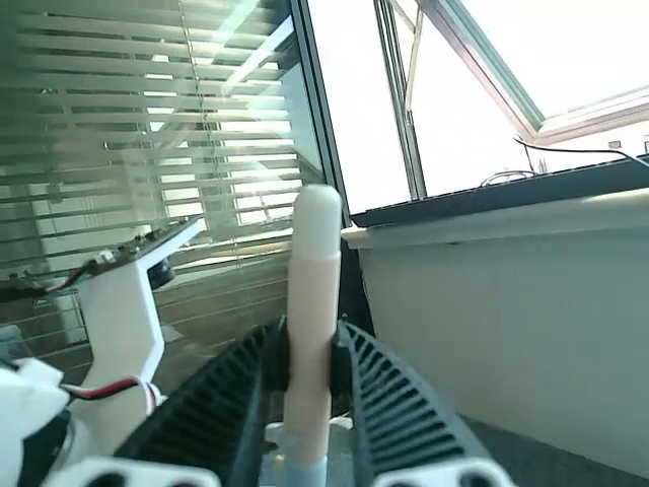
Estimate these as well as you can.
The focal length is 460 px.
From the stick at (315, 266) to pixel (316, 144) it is 67 cm.
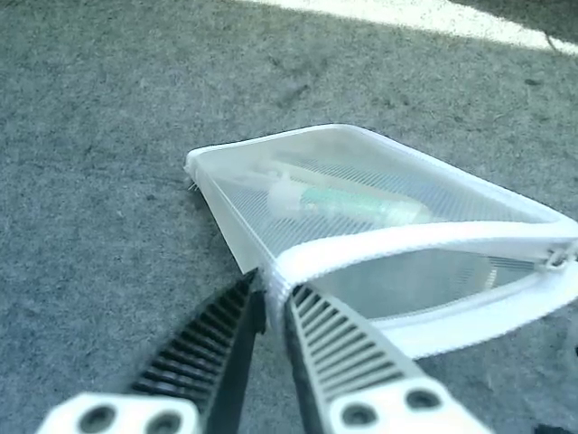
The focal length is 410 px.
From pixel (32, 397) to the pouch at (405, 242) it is 29 cm.
